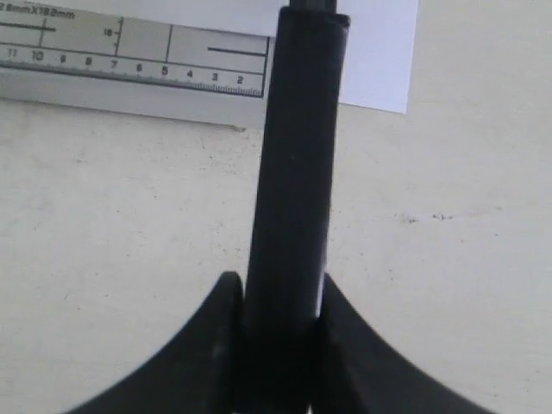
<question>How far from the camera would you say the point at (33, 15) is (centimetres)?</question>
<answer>It's about 17.1 centimetres away.</answer>
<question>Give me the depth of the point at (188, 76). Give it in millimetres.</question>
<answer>Roughly 169 millimetres from the viewpoint.</answer>
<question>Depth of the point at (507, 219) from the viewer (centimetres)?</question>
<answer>I'd say 20.2 centimetres.</answer>
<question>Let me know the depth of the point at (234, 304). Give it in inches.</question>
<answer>The camera is 3.9 inches from the point at (234, 304).</answer>
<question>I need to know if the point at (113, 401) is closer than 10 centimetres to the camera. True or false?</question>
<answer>True</answer>
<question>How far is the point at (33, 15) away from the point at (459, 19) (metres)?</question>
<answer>Close to 0.197 metres.</answer>
